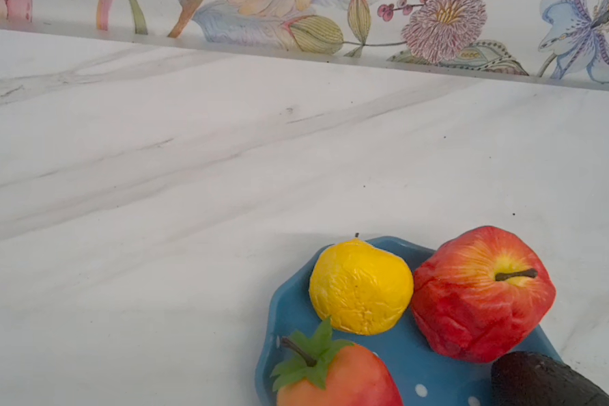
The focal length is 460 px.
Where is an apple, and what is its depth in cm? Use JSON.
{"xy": [485, 292], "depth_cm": 24.1}
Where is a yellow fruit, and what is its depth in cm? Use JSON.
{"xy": [362, 283], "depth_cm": 24.7}
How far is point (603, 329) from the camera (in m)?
0.337
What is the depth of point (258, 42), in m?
0.495
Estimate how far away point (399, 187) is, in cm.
38.5
